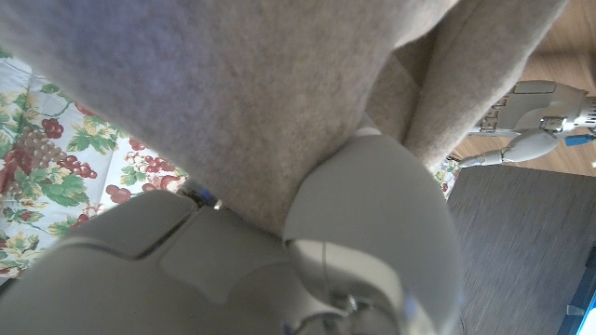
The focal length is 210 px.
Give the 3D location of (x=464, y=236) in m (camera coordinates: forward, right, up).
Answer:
(1.463, 1.166, -0.409)

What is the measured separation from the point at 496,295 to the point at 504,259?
221 millimetres

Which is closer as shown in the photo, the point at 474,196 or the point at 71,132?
the point at 71,132

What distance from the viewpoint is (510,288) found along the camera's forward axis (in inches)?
51.81

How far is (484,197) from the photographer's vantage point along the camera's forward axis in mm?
1454

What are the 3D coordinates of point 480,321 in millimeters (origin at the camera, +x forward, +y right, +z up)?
(1344, 1180, -885)

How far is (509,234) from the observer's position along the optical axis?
136.4 centimetres

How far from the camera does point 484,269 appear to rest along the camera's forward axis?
4.538 ft

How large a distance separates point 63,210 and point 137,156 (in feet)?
0.664

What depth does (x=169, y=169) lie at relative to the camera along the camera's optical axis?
0.611 m

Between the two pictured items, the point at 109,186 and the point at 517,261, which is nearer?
the point at 109,186

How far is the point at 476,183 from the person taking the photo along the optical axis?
4.885 ft

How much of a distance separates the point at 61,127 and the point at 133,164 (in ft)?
0.502

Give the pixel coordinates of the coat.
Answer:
[278,84]

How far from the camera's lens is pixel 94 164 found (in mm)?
523

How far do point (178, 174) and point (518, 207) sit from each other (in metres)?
1.976

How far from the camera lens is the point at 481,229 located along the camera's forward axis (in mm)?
1429
